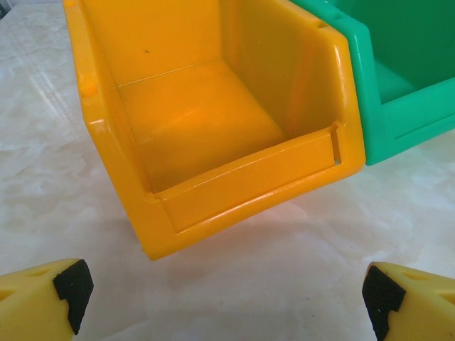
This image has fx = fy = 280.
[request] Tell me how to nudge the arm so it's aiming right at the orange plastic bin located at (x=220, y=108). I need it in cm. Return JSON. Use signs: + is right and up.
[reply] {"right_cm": -0.4, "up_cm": 2.1}
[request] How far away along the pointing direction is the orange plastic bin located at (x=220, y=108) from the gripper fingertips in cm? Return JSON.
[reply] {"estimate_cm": 15.1}
